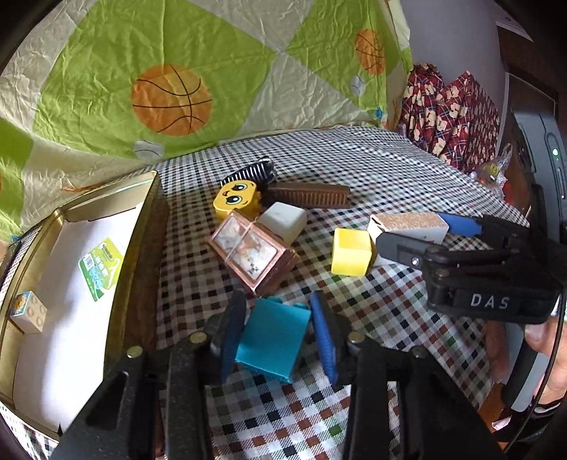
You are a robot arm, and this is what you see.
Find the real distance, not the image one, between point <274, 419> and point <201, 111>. 460 mm
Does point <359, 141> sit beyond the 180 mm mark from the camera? yes
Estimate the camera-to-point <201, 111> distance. 348 mm
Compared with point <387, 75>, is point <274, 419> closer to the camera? yes
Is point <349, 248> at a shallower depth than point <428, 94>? yes
